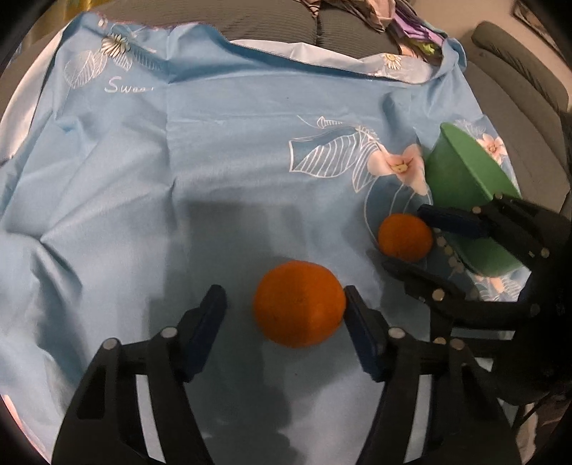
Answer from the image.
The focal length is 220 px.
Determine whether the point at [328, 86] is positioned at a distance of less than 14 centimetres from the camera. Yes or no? No
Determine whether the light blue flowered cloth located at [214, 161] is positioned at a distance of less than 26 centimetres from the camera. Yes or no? Yes
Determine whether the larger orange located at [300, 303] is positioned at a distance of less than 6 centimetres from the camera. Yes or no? No
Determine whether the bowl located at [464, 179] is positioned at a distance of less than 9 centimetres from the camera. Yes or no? No
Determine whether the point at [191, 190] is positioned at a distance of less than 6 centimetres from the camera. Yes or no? No
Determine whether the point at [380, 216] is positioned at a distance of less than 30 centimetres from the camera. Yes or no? Yes
